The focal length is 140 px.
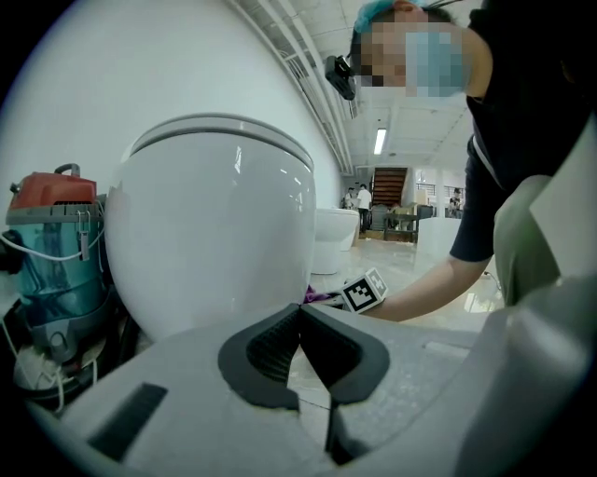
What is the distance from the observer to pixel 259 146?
13.4 centimetres

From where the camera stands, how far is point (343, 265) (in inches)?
49.00

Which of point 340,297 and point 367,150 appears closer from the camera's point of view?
point 340,297

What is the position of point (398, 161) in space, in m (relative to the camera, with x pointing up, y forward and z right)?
(2.888, 4.355, 3.839)

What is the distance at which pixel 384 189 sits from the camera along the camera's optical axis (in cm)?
523.1

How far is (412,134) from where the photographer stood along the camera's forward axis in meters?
2.739

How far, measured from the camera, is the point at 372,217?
500.9 centimetres

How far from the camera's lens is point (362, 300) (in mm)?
257

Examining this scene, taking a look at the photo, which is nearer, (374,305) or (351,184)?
(374,305)

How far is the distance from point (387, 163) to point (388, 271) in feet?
18.176

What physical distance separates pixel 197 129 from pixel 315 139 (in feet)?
10.471

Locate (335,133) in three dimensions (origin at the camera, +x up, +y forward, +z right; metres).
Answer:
(2.544, 2.954, 0.899)

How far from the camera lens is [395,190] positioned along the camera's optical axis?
5086 millimetres

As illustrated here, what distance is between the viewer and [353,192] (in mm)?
5472

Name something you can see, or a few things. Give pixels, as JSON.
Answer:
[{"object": "bowl", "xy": [210, 243]}]

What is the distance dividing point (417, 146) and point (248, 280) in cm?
563.3

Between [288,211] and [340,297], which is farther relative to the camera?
[340,297]

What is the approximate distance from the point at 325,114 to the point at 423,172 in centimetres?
485.1
